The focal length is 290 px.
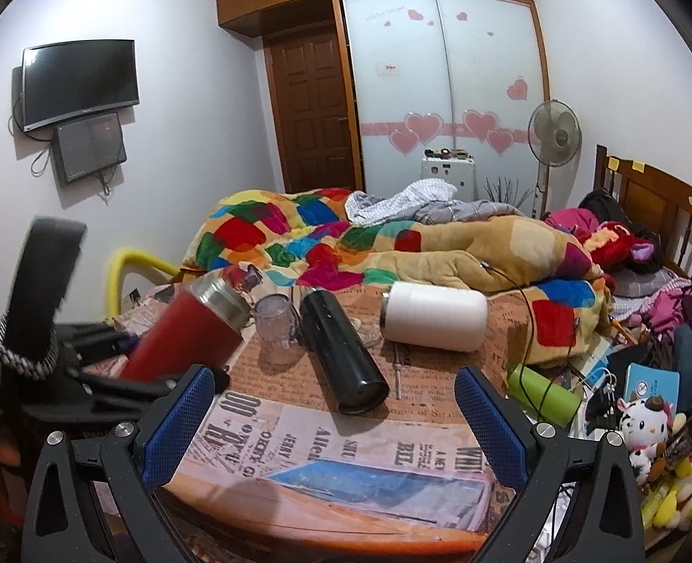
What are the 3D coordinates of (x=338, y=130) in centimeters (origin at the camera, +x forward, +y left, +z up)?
(255.4, 5.9, 147.8)

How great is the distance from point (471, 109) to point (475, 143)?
0.874 ft

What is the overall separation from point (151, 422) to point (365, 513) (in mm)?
248

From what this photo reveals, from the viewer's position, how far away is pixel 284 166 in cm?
286.4

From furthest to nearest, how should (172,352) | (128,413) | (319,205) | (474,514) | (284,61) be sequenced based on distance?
(284,61)
(319,205)
(474,514)
(172,352)
(128,413)

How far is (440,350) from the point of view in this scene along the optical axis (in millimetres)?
386

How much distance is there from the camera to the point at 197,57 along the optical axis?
57.72 inches

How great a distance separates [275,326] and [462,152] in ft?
6.102

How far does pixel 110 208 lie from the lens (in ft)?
3.488

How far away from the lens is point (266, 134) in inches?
105.27

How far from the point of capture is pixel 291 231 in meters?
1.035

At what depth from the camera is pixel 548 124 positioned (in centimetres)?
118.6

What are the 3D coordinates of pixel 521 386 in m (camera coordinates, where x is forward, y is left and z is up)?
(0.440, -0.332, -0.193)

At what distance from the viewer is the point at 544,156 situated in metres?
1.326

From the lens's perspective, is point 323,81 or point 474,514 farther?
point 323,81

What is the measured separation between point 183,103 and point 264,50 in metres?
1.422

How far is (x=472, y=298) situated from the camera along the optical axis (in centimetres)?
34.4

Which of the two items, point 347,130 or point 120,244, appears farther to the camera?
point 347,130

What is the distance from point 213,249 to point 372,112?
169.3cm

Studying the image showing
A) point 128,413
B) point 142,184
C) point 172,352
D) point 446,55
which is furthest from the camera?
point 446,55

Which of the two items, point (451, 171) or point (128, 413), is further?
point (451, 171)

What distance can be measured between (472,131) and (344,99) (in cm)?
128.5

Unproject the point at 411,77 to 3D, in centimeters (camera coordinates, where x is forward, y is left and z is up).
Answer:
(168.1, -49.9, 149.7)
